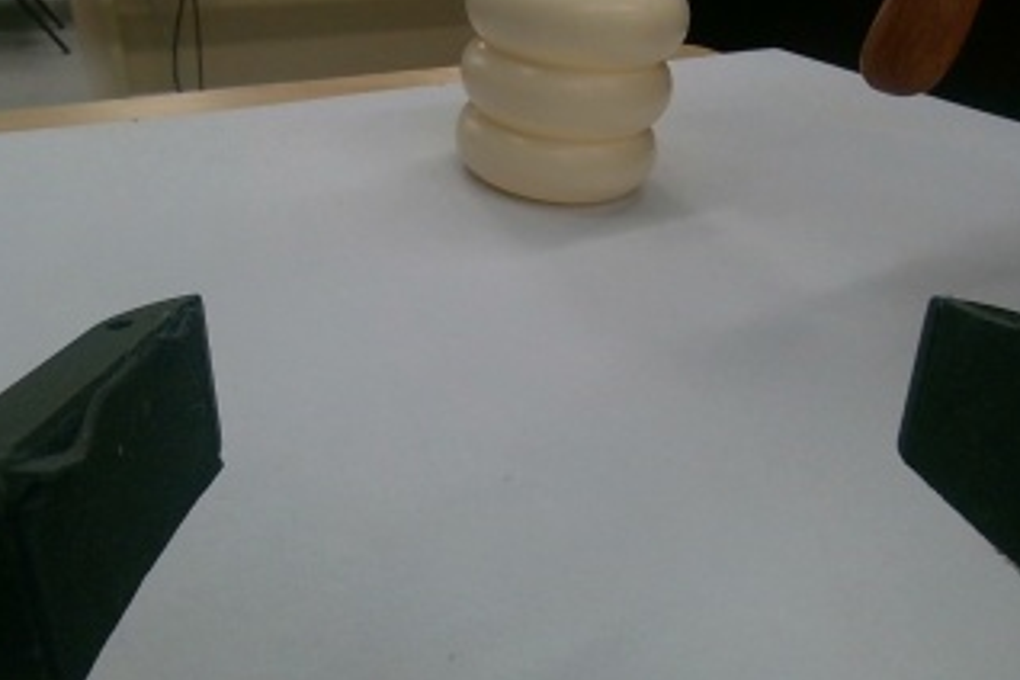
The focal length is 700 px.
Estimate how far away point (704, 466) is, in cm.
20.5
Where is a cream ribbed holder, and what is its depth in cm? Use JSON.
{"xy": [575, 17], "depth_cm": 29.0}
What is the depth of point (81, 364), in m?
0.072
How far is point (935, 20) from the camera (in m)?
0.235
